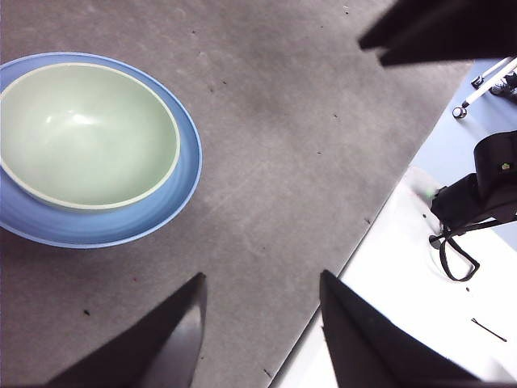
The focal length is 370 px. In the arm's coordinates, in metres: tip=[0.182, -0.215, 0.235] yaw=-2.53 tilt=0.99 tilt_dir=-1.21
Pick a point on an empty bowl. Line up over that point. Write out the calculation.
Empty bowl: at (86, 133)
Spot straight below the gripper: (169, 372)
Offset right in the image ≈ -0.106 m
Offset up in the image ≈ 0.187 m
Image right, in the arm's axes = (cos(yaw), sin(yaw)) = (cos(-2.53), sin(-2.53)) = (-0.819, -0.574)
Image up, in the arm's axes = (-sin(yaw), cos(yaw)) = (0.574, -0.819)
Move = offset right × image right + offset up × image up = -0.106 × (-0.819, -0.574) + 0.187 × (0.574, -0.819) = (0.194, -0.092) m
Goal = tip + move = (0.182, -0.215) + (0.194, -0.092) = (0.376, -0.307) m
Distance to move = √(0.194² + (-0.092)²) = 0.215 m
Lined up before the move (within 0.02 m)? 0.215 ≥ 0.02, so no
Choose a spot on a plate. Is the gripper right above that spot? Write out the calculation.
Plate: at (100, 226)
Spot straight below the gripper: (169, 372)
Offset right in the image ≈ -0.073 m
Offset up in the image ≈ 0.090 m
Image right, in the arm's axes = (cos(yaw), sin(yaw)) = (cos(-2.53), sin(-2.53)) = (-0.819, -0.574)
Image up, in the arm's axes = (-sin(yaw), cos(yaw)) = (0.574, -0.819)
Move = offset right × image right + offset up × image up = -0.073 × (-0.819, -0.574) + 0.090 × (0.574, -0.819) = (0.111, -0.032) m
Goal = tip + move = (0.182, -0.215) + (0.111, -0.032) = (0.293, -0.247) m
Distance to move = √(0.111² + (-0.032)²) = 0.116 m
Lined up (within 0.02 m)? 0.116 ≥ 0.02, so no
